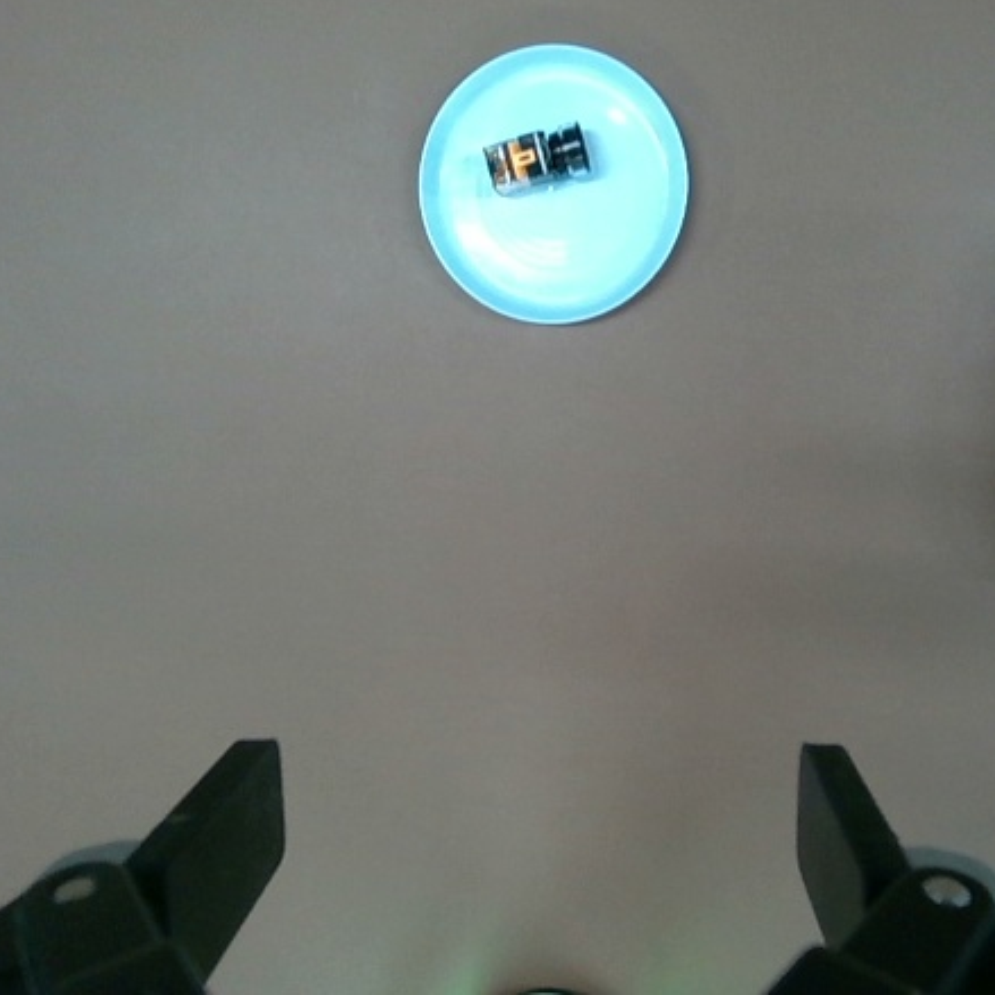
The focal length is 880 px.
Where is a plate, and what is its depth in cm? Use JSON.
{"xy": [556, 261], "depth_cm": 61.8}
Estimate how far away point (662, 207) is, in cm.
60.1
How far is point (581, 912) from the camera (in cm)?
69.8
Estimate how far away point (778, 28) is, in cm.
59.0
